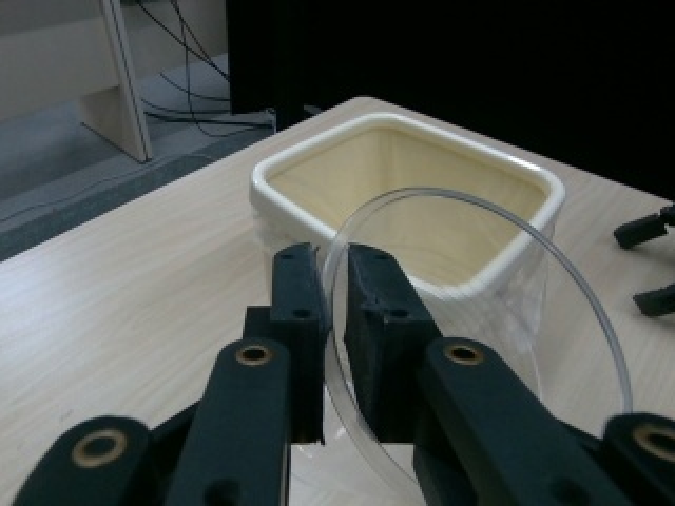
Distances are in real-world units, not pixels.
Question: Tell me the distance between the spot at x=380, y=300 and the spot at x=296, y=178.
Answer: 24.8 cm

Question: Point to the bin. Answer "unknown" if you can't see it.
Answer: x=376, y=157

